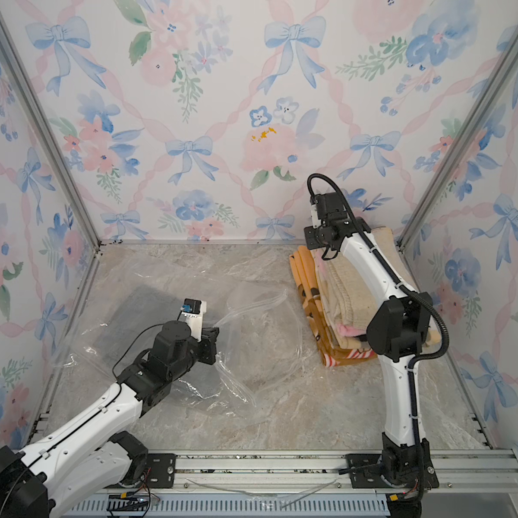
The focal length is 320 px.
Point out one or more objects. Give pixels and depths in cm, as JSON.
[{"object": "grey fleece blanket", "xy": [133, 311], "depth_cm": 98.9}, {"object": "clear plastic vacuum bag", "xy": [261, 333], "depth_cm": 99.5}]
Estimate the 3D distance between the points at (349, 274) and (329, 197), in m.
0.25
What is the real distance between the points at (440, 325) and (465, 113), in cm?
72.1
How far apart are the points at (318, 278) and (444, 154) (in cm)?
53.9
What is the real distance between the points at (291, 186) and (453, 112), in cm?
48.3
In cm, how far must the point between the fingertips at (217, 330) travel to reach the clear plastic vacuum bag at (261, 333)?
22.6
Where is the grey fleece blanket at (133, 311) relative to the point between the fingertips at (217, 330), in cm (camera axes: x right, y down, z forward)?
-26.7, -2.8, 17.7
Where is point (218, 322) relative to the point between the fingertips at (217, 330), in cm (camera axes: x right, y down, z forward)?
0.3, -2.2, -1.7
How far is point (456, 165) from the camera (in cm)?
98.2
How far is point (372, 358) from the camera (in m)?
0.92
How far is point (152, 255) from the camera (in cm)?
119.8
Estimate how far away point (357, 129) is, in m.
0.94
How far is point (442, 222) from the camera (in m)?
1.06
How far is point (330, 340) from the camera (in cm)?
92.9
